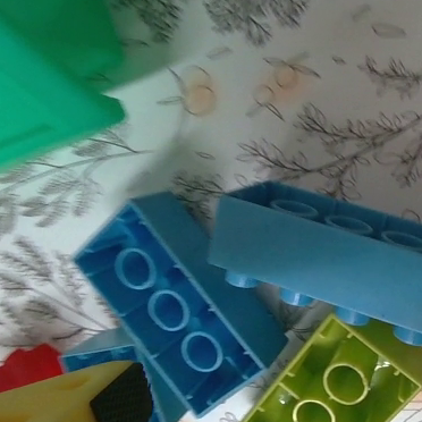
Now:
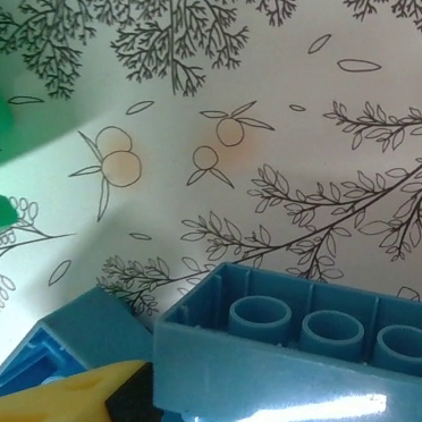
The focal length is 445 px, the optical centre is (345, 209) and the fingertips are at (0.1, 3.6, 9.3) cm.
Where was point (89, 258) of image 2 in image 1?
[162, 171]
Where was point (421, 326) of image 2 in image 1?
[418, 236]
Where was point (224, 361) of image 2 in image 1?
[268, 225]
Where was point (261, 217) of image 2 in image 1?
[301, 145]
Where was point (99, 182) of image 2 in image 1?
[179, 110]
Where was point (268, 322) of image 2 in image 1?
[300, 212]
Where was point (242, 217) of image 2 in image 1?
[286, 144]
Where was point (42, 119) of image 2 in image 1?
[144, 58]
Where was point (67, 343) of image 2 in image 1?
[146, 220]
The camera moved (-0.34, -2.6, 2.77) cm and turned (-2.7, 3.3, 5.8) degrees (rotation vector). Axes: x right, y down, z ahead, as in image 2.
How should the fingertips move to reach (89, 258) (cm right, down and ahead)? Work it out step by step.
In image 1: (162, 171)
Lens distortion: small
Without the rotation = (162, 171) rotated by (2.7, -3.3, -5.8) degrees = (126, 169)
Shift in y = 169 - 258 = -89 px
Pixels from centre = 169 - 209 = -40 px
Depth = (focal length * move down - pixels from centre * move ahead) / shift = (445 * (-2.6) - (-40) * 2.77) / (-89) = (-1157 - (-110.8)) / (-89) = -1046.2 / (-89) = 11.8 cm
Right of the camera = (x - centre x) * depth / focal length = (89 - 345) * 11.8 / 445 = -6.8 cm
Down from the camera = (y - centre y) * depth / focal length = (258 - 209) * 11.8 / 445 = 1.3 cm
Offset = (right, down, depth) - fingertips = (-6.8, 1.3, 11.8) - (0.1, 3.6, 9.3) = (-6.9, -2.3, 2.5) cm
Between the fingers? no
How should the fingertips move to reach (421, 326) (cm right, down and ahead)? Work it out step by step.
In image 1: (418, 236)
Lens distortion: small
Without the rotation = (418, 236) rotated by (2.7, -3.3, -5.8) degrees = (393, 209)
Shift in y = 209 - 326 = -117 px
Pixels from centre = 209 - 209 = 0 px
Depth = (focal length * move down - pixels from centre * move ahead) / shift = (445 * (-2.6) - 0 * 2.77) / (-117) = (-1157 - 0) / (-117) = -1157 / (-117) = 9.9 cm
Right of the camera = (x - centre x) * depth / focal length = (421 - 345) * 9.9 / 445 = 1.7 cm
Down from the camera = (y - centre y) * depth / focal length = (326 - 209) * 9.9 / 445 = 2.6 cm
Offset = (right, down, depth) - fingertips = (1.7, 2.6, 9.9) - (0.1, 3.6, 9.3) = (1.6, -1.0, 0.6) cm
Between the fingers? maybe
